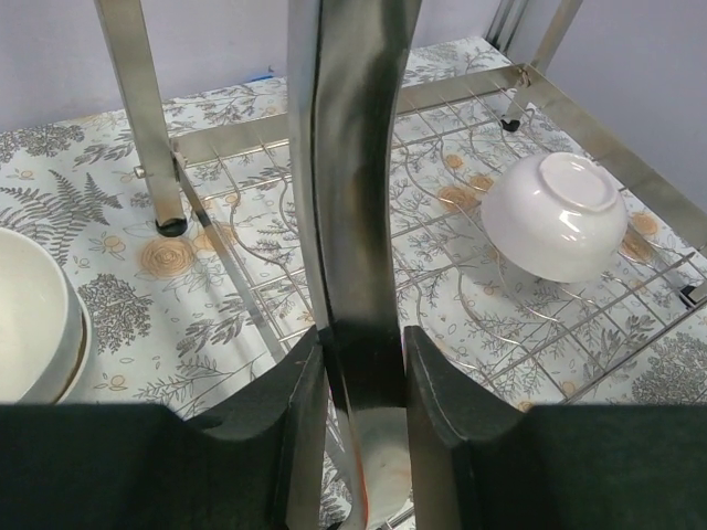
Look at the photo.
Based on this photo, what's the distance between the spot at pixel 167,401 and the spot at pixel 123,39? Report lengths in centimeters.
21.0 centimetres
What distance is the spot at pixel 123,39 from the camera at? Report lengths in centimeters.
25.2 centimetres
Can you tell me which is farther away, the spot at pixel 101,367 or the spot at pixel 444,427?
the spot at pixel 101,367
